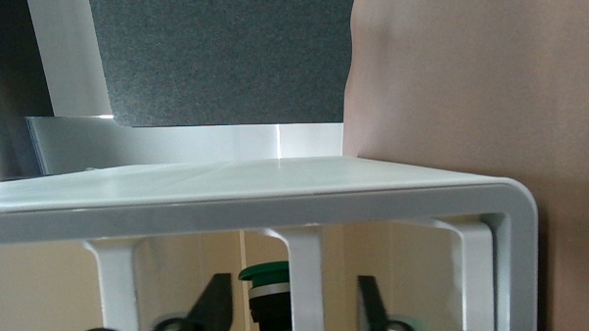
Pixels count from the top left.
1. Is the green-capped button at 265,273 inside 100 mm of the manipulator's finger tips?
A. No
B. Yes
B
